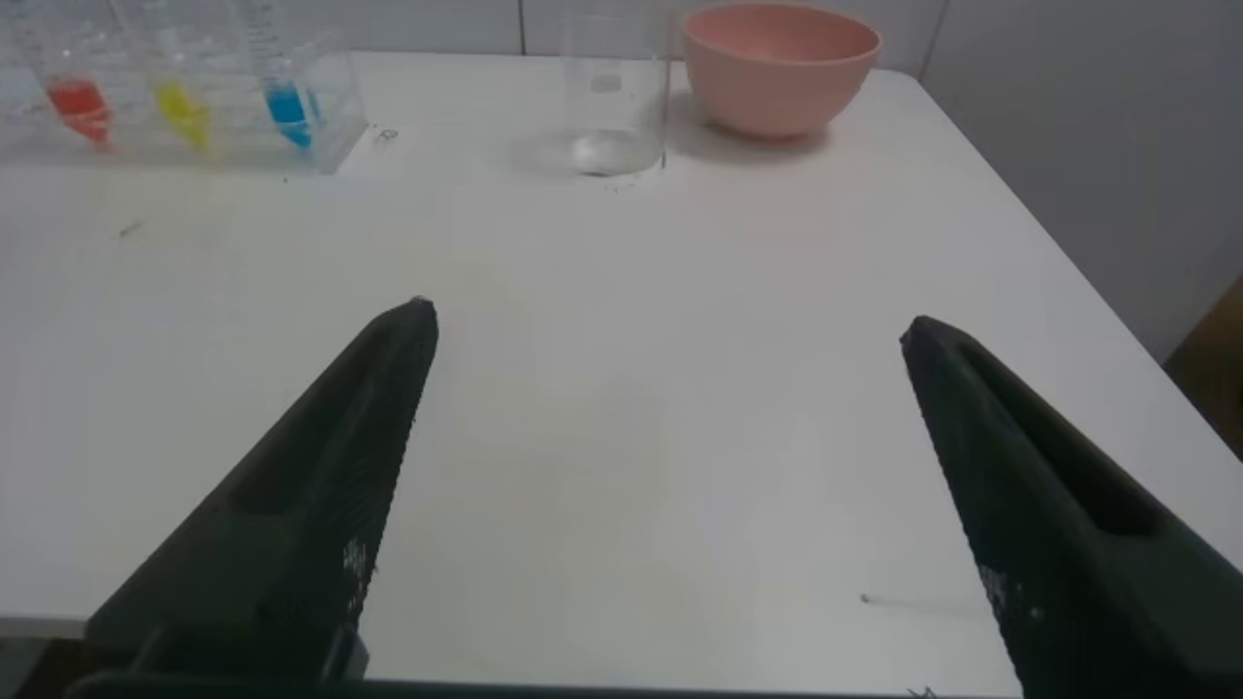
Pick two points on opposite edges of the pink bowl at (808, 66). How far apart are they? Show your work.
True size ≈ 12.4 cm
Opposite edges: (688, 70), (867, 70)
Size in pixels = 867 - 688 = 179 px
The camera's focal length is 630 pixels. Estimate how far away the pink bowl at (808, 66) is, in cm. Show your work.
Depth = focal length * true size / size in pixels = 630 * 12.4 / 179 = 43.6 cm
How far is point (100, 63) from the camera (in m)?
0.410
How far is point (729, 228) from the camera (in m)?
0.400
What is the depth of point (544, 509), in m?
0.246
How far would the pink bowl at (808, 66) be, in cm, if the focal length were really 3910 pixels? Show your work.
Depth = focal length * true size / size in pixels = 3910 * 12.4 / 179 = 270.9 cm
